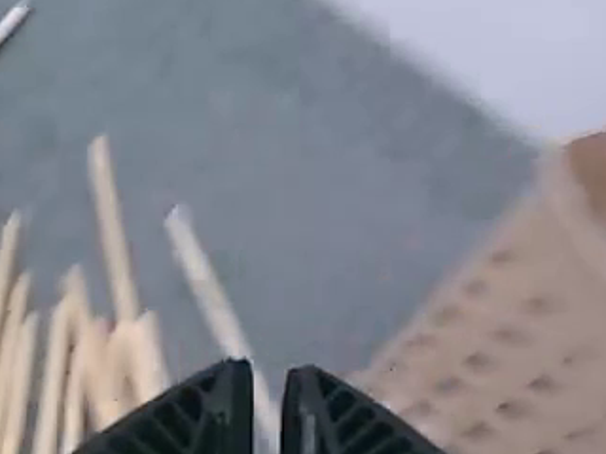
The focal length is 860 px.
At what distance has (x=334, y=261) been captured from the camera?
36.5 centimetres

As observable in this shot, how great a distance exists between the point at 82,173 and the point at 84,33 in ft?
0.27

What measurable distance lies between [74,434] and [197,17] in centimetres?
22.6

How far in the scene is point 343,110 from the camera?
1.405 ft

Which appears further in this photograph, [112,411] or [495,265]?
[112,411]

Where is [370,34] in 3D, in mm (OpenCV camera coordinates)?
(37, -107, 477)

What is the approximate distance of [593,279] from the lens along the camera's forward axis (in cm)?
20.4

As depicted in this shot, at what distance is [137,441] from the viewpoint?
0.348 feet

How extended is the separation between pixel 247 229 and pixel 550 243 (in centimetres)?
17.0

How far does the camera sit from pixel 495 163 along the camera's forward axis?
45.0 centimetres

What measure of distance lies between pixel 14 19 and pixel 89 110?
0.06 meters

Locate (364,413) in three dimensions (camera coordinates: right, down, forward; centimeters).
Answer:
(0.8, 2.5, 11.4)

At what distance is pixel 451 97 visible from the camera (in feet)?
1.54

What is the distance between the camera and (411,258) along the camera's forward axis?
383 millimetres

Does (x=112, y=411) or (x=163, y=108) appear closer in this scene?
(x=112, y=411)

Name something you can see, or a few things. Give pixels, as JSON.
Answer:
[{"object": "basket", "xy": [601, 313]}]

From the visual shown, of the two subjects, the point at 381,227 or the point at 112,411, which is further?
the point at 381,227

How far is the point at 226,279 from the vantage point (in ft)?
1.13
